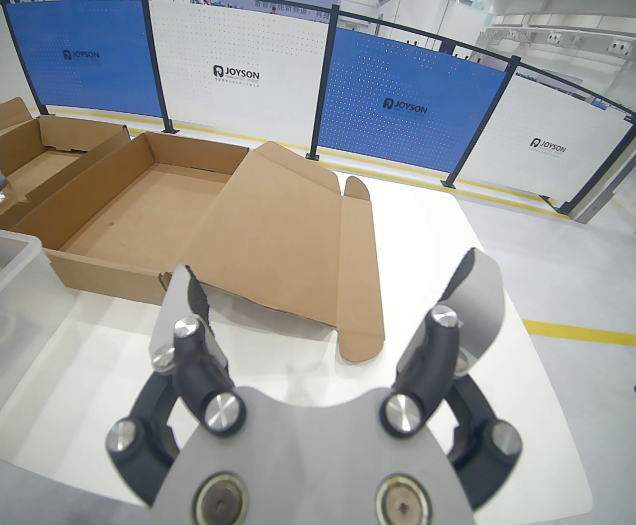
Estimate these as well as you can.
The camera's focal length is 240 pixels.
From this vantage point, how far off is pixel column 193, row 55? Use metres.
Answer: 1.9 m
how far away is pixel column 153, row 4 from the camera in this shot
Use metres.
Answer: 1.7 m
Pixel column 531, row 427 vs pixel column 461, row 312: is the first one farther from the camera? Answer yes or no.
Answer: yes
whats closer to the camera pixel column 321, row 138 or pixel column 573, row 320
Answer: pixel column 573, row 320
What depth would a depth sensor at the camera report for pixel column 342, row 317? Use metres.
Answer: 0.3 m
